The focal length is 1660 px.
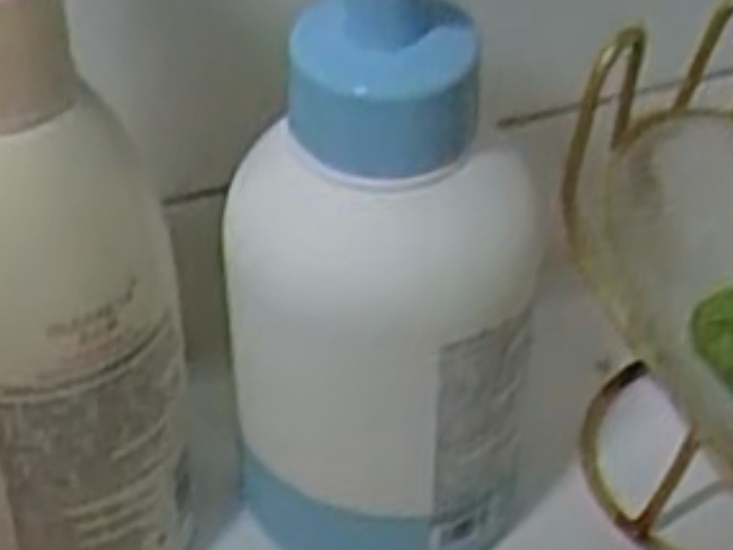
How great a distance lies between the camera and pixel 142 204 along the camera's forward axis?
38.7 centimetres

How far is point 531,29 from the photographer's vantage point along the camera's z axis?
1.908 feet

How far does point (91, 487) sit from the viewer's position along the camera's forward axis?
41.7cm

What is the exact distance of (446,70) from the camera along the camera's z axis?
1.270 feet

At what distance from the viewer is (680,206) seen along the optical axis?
48.9cm

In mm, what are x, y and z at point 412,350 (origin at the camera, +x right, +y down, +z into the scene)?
(11, 19, 414)

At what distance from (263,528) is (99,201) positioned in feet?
0.446

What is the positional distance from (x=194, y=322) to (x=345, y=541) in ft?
0.358

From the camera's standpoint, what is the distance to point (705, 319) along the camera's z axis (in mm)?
459

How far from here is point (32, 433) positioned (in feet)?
1.309

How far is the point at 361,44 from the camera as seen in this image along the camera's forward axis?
0.380m

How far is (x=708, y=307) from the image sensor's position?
1.515 ft

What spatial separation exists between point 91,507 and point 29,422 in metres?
0.036

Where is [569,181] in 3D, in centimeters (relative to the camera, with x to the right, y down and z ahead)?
(5.7, -2.6, 47.1)

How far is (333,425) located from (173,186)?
97 mm

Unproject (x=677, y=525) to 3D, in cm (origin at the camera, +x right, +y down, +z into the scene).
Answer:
(9.1, 7.3, 48.9)
